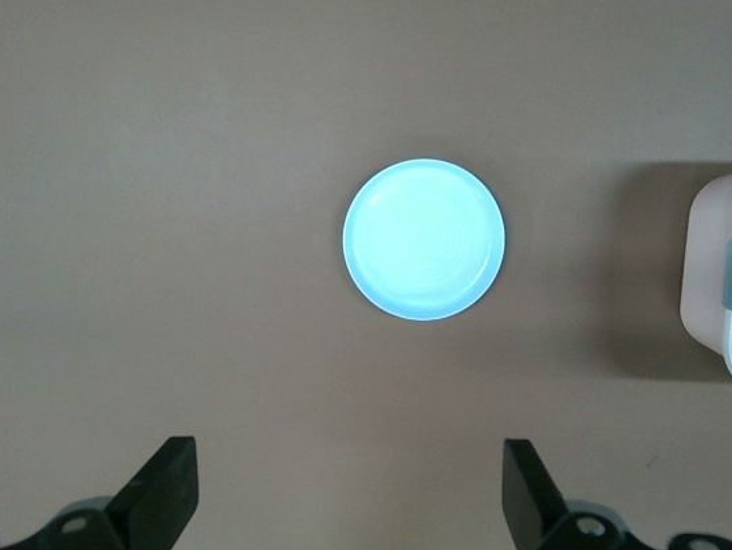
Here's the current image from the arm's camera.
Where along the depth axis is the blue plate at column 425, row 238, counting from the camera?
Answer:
Roughly 60.5 centimetres.
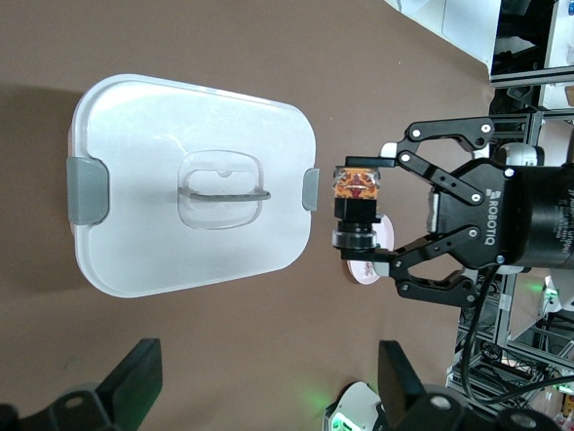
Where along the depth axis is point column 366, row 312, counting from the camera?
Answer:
Roughly 100.8 centimetres.
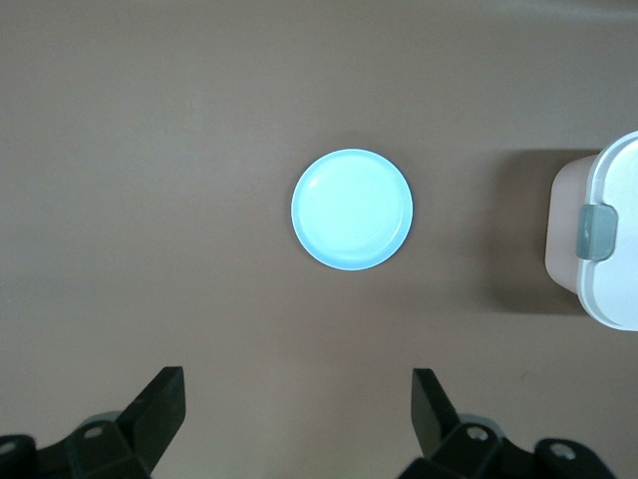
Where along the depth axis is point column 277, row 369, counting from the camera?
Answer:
Roughly 65.0 centimetres.
